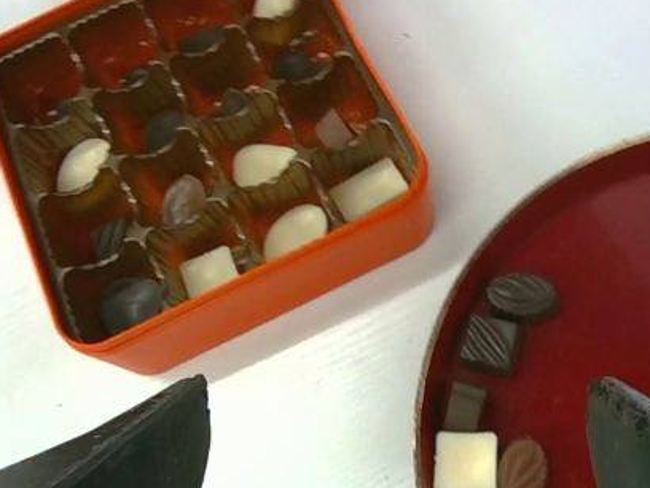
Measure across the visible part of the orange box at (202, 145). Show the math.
True size ≈ 18.3 cm
Edges: (23, 231), (372, 64)
Size in the image = √((372 - 23)² + (231 - 64)²) = 387 px
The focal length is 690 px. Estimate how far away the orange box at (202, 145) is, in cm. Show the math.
Distance from the camera = focal length · true size / size in the image = 690 · 18.3 / 387 = 32.6 cm
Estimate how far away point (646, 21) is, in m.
0.38
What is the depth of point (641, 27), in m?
0.38
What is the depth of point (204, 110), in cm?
37.4
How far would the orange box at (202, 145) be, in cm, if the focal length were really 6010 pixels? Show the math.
Distance from the camera = focal length · true size / size in the image = 6010 · 18.3 / 387 = 284.2 cm
